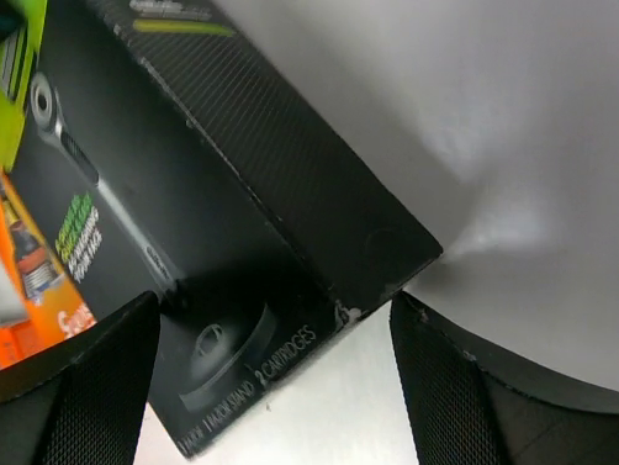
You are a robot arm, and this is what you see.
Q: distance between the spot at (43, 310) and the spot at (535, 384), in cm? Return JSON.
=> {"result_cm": 27.4}
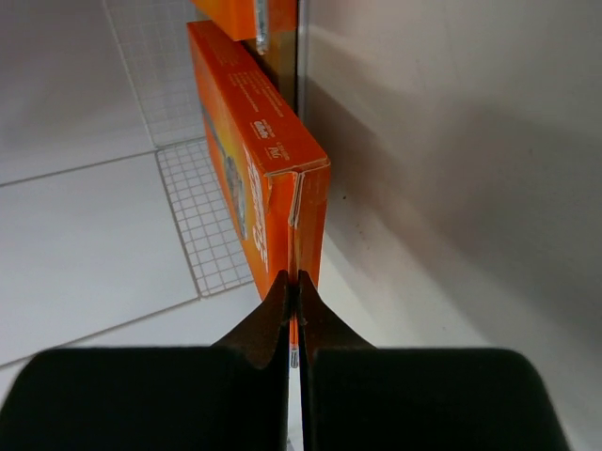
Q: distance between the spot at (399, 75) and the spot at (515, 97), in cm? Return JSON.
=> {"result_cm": 4.4}
